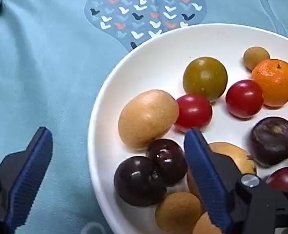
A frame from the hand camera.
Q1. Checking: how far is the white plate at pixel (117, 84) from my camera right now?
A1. 0.196 m.

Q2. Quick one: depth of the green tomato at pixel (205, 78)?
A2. 0.195 m.

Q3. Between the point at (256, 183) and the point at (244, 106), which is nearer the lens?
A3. The point at (256, 183).

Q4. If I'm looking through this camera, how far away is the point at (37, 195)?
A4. 0.170 m.

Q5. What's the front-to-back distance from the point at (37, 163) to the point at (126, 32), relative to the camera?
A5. 0.194 m.

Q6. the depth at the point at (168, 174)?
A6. 0.153 m.

